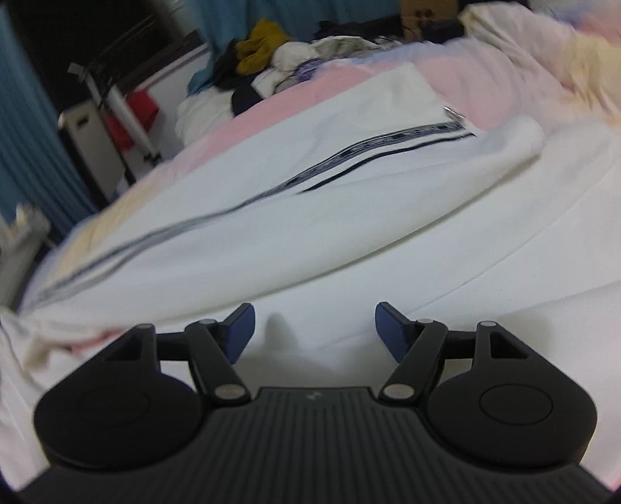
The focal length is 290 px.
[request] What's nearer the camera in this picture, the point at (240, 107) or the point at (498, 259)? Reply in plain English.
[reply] The point at (498, 259) is nearer.
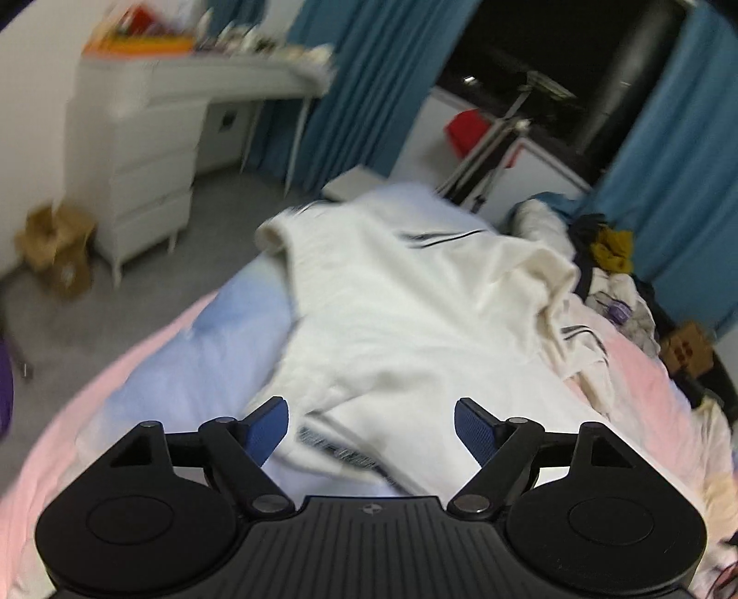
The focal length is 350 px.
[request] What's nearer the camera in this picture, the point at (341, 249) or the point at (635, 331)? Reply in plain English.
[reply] The point at (341, 249) is nearer.
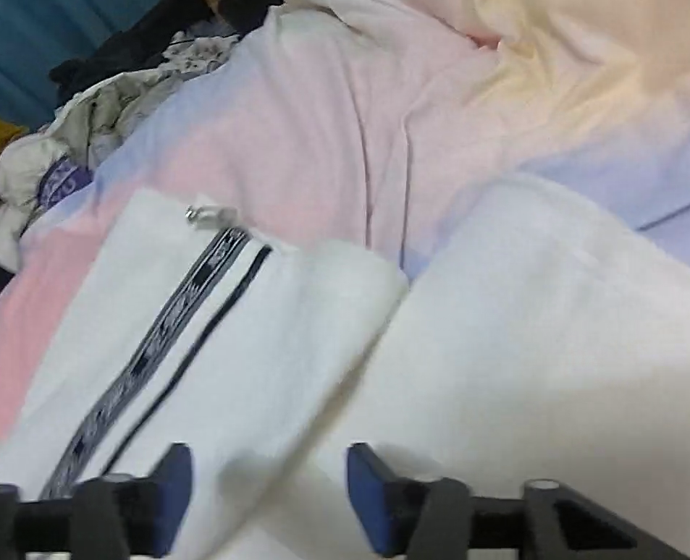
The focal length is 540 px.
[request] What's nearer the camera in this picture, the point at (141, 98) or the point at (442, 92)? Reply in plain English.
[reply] The point at (442, 92) is nearer.
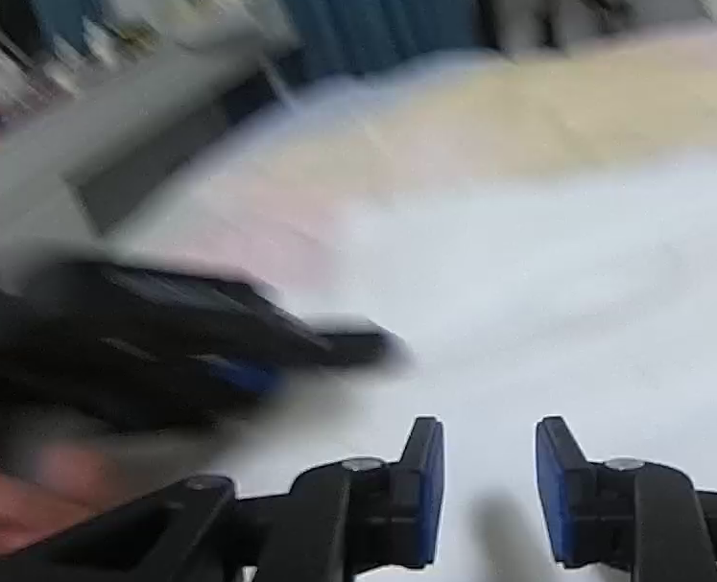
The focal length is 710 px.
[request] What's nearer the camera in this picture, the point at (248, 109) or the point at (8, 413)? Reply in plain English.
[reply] The point at (8, 413) is nearer.
